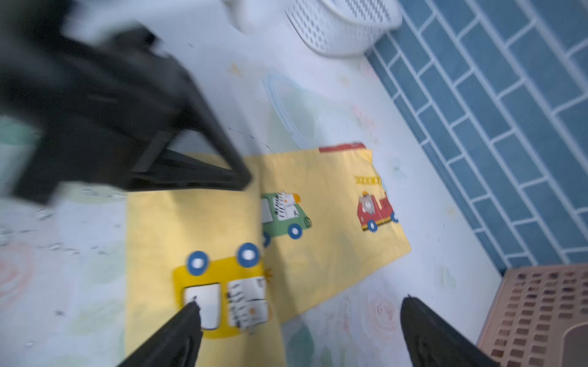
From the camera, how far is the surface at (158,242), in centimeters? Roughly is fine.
19 cm

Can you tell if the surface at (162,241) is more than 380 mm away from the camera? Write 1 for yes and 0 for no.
0

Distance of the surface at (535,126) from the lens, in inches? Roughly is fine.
14 in

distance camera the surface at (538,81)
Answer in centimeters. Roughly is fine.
33 cm

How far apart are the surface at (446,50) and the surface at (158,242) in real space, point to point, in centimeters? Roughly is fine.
56 cm

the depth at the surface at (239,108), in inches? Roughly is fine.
12 in

